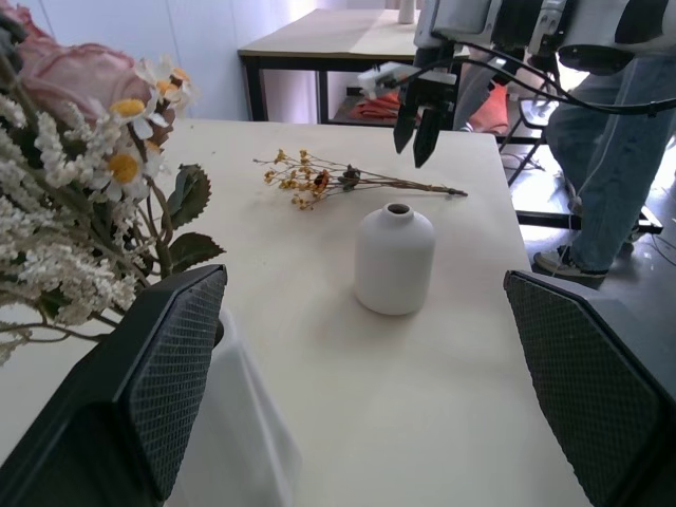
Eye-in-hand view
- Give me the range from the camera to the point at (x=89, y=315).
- 5 inches
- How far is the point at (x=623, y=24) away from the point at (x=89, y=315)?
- 17 inches
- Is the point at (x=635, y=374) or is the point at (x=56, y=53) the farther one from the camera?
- the point at (x=56, y=53)
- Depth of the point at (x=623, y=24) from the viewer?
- 13 inches
